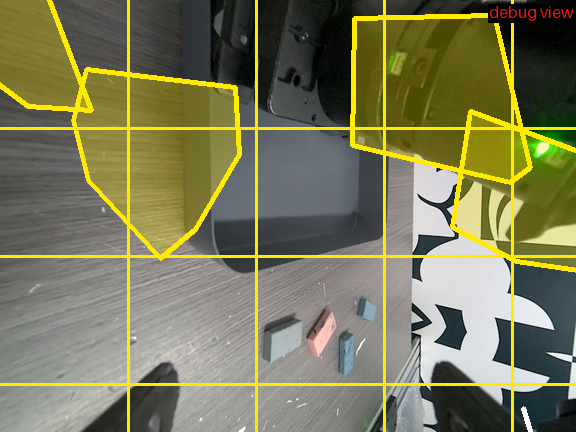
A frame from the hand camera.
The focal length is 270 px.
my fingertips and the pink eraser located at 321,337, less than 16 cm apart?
no

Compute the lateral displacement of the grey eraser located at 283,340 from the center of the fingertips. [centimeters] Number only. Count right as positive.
-1.5

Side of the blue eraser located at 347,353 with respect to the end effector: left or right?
right

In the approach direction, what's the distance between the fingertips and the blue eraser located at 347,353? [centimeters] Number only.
18.9

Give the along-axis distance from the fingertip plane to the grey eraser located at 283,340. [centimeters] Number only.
11.6

